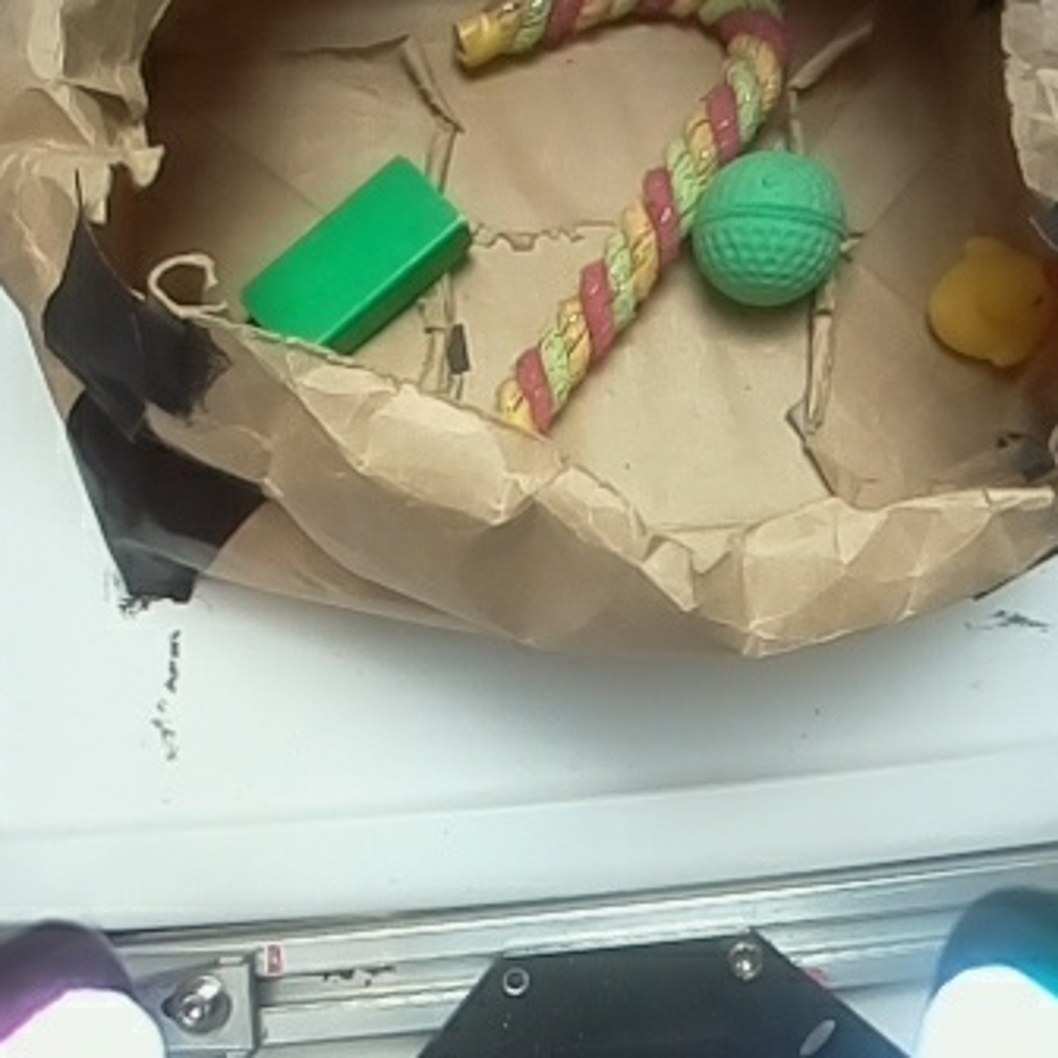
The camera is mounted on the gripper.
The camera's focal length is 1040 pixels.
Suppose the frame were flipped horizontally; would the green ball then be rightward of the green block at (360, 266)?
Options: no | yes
no
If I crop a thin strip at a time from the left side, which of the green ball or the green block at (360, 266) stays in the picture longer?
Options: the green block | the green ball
the green ball
